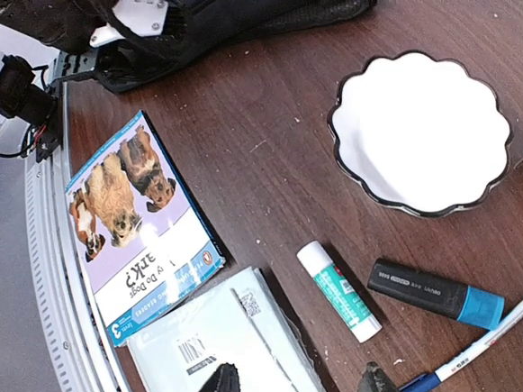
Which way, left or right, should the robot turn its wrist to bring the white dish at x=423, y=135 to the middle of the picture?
right
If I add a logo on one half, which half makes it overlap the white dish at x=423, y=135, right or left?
right
